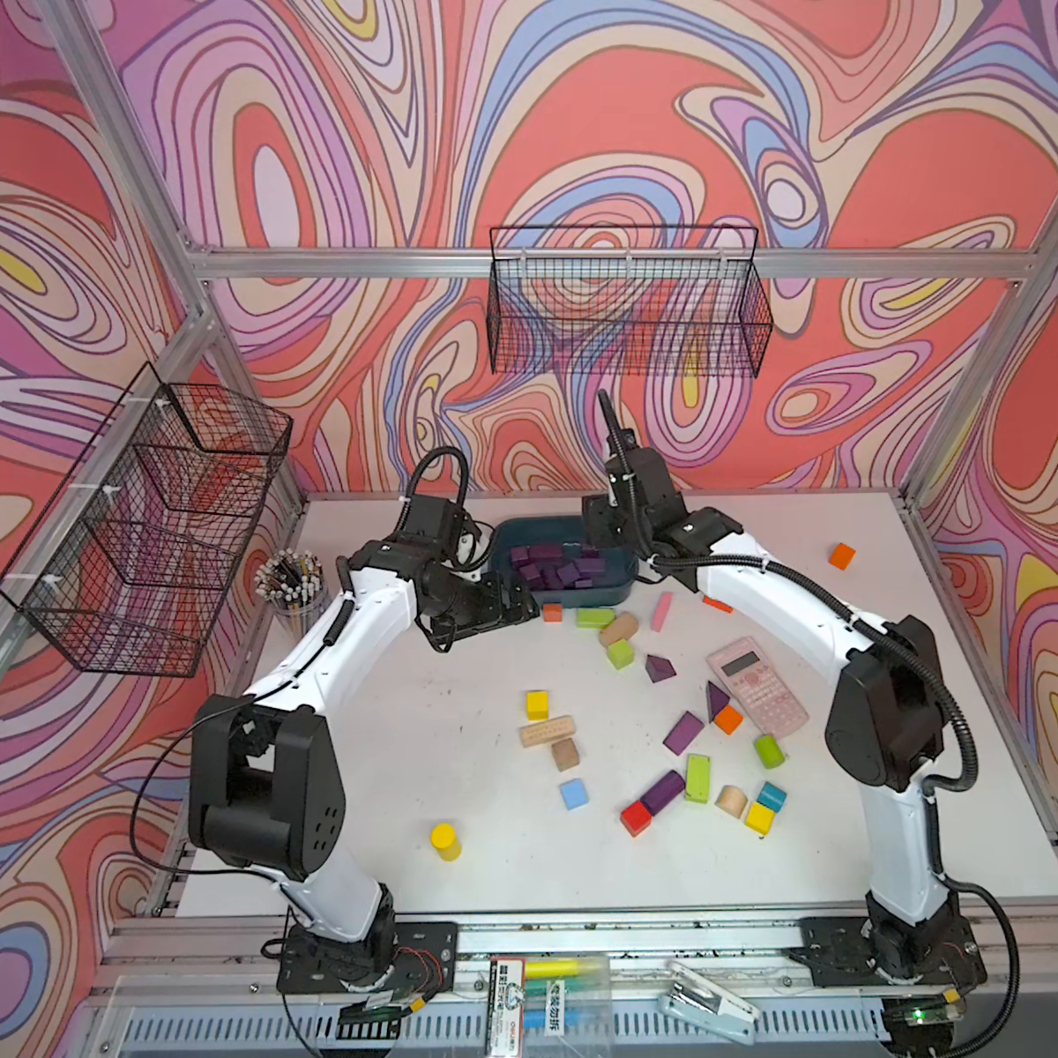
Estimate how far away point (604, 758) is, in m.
0.902
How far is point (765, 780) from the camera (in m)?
0.875
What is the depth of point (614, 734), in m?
0.929
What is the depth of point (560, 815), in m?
0.864
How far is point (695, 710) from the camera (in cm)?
93.8
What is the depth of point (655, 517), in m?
0.692
